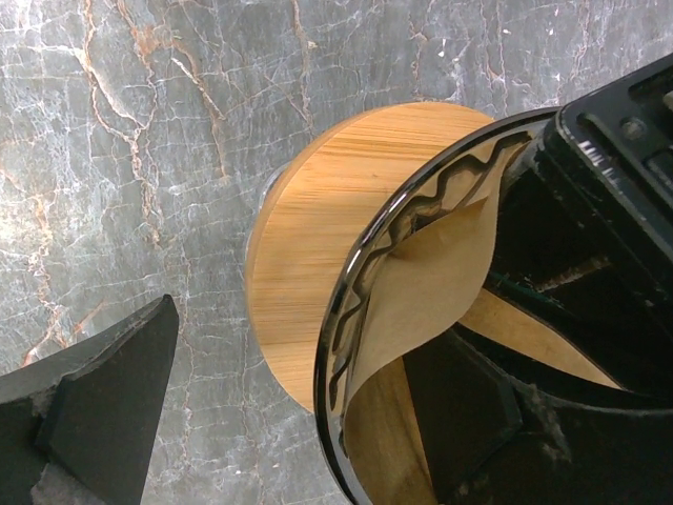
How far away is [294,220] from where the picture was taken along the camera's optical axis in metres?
0.141

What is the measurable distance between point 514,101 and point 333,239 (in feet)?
0.617

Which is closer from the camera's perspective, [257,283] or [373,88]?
[257,283]

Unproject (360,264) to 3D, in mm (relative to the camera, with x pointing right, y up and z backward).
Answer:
(5, -3, -95)

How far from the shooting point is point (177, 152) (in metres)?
0.208

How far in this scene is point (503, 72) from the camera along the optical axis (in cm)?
26.9

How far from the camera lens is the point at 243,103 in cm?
21.4

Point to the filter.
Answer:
(426, 284)

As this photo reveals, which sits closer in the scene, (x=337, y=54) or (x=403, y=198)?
(x=403, y=198)

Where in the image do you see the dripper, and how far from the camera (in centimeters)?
(341,305), 9.6 centimeters

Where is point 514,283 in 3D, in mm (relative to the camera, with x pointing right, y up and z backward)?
(50, -9, -134)

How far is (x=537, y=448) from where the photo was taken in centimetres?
6.9

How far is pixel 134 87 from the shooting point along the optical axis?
19.3cm

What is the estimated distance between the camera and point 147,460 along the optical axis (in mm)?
116

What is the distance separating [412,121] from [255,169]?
10.1 cm

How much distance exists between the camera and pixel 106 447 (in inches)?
3.48

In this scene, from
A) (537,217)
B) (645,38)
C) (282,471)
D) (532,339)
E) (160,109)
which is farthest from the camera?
(645,38)

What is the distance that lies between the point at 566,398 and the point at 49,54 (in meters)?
0.213

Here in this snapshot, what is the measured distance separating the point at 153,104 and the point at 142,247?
6.7 cm
